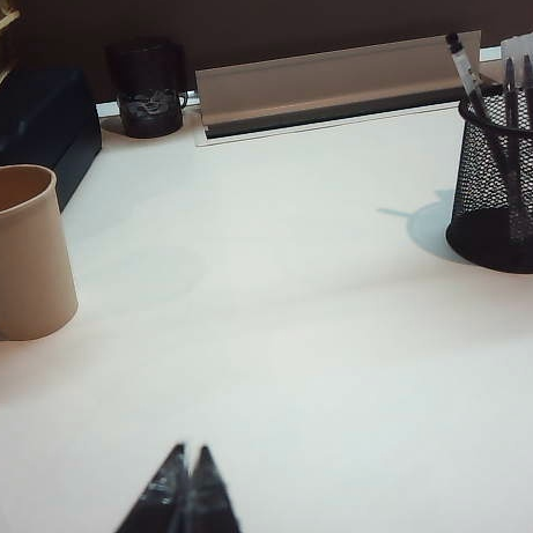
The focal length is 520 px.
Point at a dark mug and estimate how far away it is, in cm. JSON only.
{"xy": [145, 65], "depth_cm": 59.1}
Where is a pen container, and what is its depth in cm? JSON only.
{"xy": [525, 177], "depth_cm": 31.2}
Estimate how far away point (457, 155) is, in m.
0.500
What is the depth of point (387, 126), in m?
0.581
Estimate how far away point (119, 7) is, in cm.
62.1
